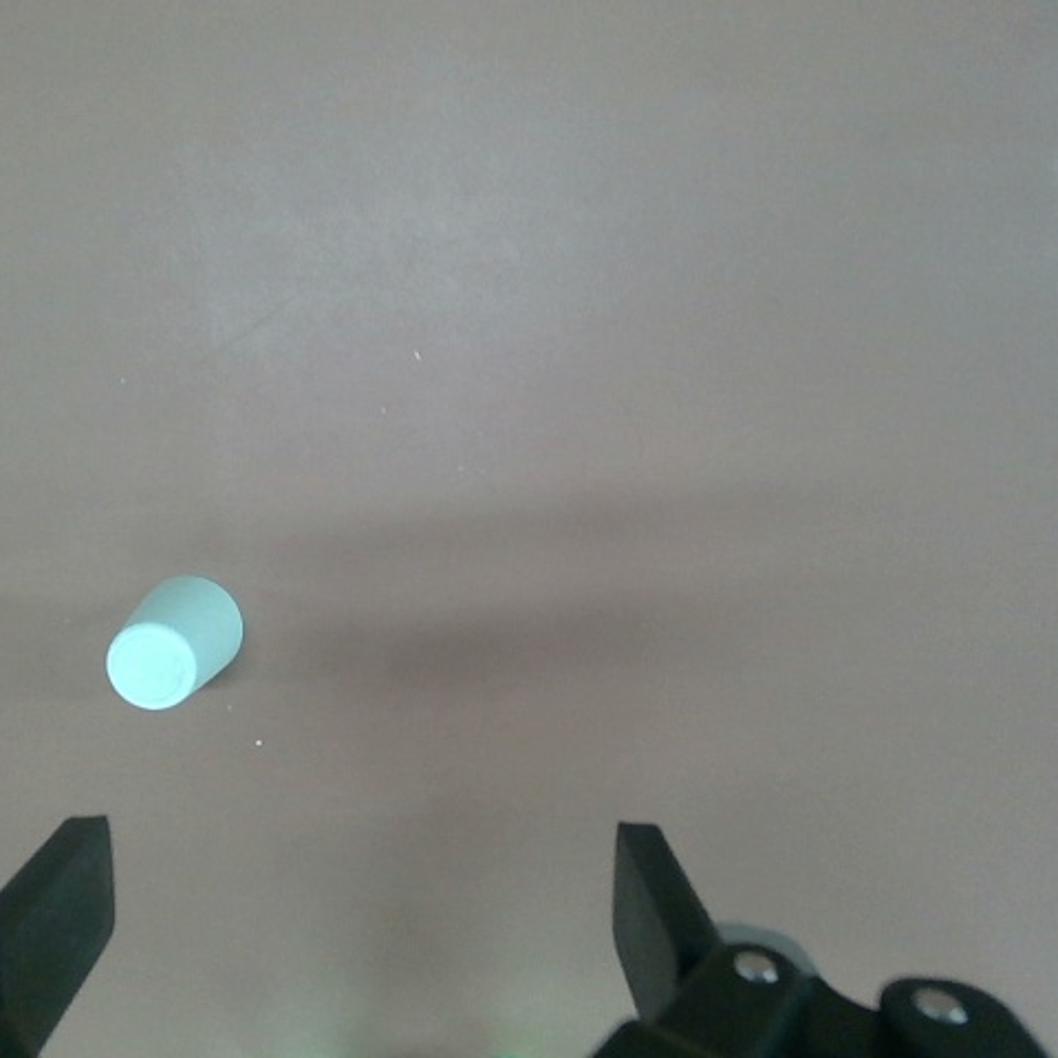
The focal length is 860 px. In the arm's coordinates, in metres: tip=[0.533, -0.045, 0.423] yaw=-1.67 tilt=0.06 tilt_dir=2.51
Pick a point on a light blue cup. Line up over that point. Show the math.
Light blue cup: pixel (181, 638)
Going straight down, the gripper lands at: (424, 516)
Offset right in the image: about -0.148 m
Offset up in the image: about -0.061 m
Image right, in the arm's axes = (cos(yaw), sin(yaw)) = (cos(-1.67), sin(-1.67)) = (-0.099, -0.995)
Image up, in the arm's axes = (-sin(yaw), cos(yaw)) = (0.995, -0.099)
Move = offset right * image right + offset up * image up = -0.148 * (-0.099, -0.995) + (-0.061) * (0.995, -0.099) = (-0.046, 0.153) m
New position = tip + move = (0.533, -0.045) + (-0.046, 0.153) = (0.487, 0.108) m
Distance to move = sqrt((-0.046)^2 + 0.153^2) = 0.160 m
Lined up before moving (within 0.02 m)? 0.160 >= 0.02, so no
